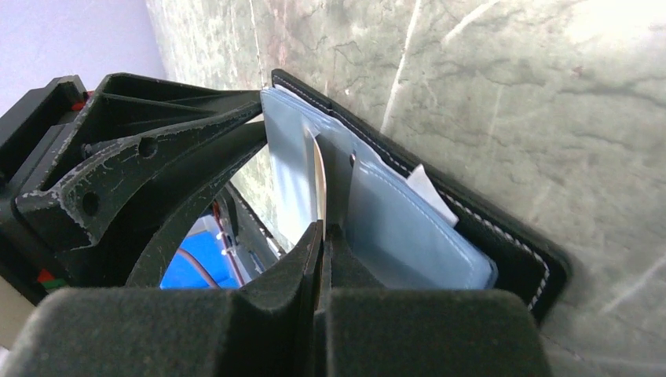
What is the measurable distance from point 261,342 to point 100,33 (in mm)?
709

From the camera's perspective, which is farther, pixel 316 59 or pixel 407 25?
pixel 316 59

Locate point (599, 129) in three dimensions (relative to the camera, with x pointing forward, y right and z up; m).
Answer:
(0.063, 0.048, 0.011)

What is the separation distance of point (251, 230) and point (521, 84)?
0.323m

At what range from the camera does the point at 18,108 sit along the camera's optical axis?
135mm

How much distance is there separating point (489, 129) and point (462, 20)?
0.087 feet

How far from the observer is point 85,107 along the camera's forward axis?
0.139 metres

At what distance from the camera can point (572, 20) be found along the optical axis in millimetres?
61

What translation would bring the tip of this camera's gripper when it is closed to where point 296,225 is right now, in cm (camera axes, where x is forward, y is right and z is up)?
(5.2, -1.9, -0.4)

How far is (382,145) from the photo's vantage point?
11.8cm

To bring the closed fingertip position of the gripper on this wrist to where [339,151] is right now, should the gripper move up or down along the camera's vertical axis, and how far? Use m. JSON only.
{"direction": "up", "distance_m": 0.033}

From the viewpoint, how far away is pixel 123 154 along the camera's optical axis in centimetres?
12.1

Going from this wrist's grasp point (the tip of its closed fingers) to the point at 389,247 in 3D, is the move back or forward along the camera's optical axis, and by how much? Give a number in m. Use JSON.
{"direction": "back", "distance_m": 0.023}

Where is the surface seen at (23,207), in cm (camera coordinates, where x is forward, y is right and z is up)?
(9.5, -8.9, -0.6)

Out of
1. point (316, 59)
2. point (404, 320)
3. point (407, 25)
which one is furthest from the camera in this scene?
point (316, 59)

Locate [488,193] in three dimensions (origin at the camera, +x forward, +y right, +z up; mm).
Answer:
(89, 39, -2)

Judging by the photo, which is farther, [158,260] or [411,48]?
[158,260]

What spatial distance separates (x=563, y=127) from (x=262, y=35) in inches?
6.31

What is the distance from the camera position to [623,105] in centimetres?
5.8

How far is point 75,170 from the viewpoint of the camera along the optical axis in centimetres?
10.6

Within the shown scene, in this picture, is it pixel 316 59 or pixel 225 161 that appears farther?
pixel 225 161

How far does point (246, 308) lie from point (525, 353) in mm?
28

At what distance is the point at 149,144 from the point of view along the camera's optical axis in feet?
0.436

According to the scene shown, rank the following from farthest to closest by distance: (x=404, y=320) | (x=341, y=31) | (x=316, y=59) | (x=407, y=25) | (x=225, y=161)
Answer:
(x=225, y=161)
(x=316, y=59)
(x=341, y=31)
(x=407, y=25)
(x=404, y=320)

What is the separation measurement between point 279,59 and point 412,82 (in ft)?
0.324

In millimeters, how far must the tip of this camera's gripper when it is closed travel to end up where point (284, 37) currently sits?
93

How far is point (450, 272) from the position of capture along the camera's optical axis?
0.099m
